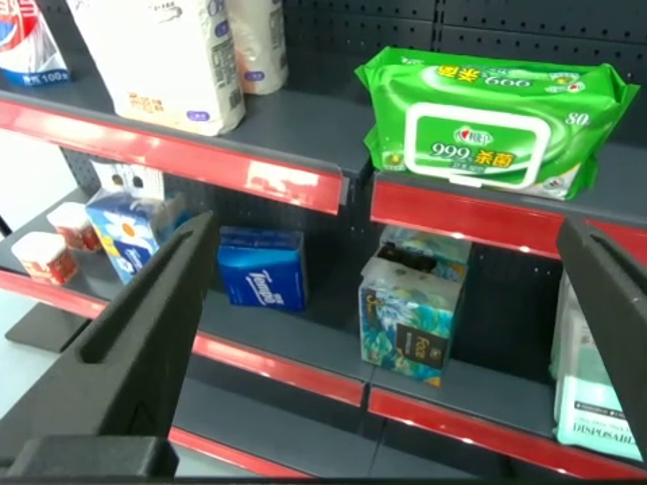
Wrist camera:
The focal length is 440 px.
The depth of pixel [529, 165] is 35.6 cm.
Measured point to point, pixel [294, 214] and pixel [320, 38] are 36.0 cm apart.
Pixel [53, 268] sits 94.5 cm from the camera.
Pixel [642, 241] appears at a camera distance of 35.1 cm.
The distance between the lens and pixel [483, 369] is 70.7 cm.
